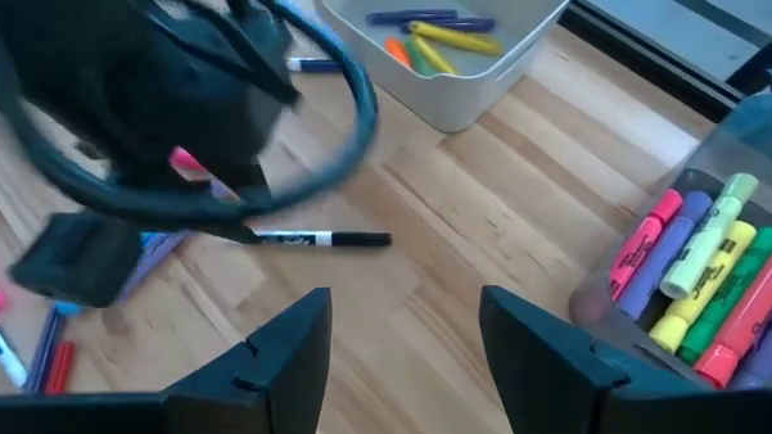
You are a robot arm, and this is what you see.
Operator: Relative to where the pink highlighter @ (x=633, y=252) is in the frame, is the red marker @ (x=716, y=366) up or down?
Robot: Down
Operator: Holding the purple marker @ (x=633, y=301) in place, does the gripper have to shift left to align with it horizontally? True or false?
Robot: False
Operator: How do I get the purple marker @ (x=633, y=301) to the location of the red marker @ (x=716, y=366)? Answer in camera directions: left/right, up/down, forward/back.
Robot: Right 3.1 centimeters, down 3.5 centimeters and back 3.2 centimeters
Operator: To sit in the horizontal centre of the image, should the pink highlighter @ (x=633, y=252) move right or left?
Robot: Left
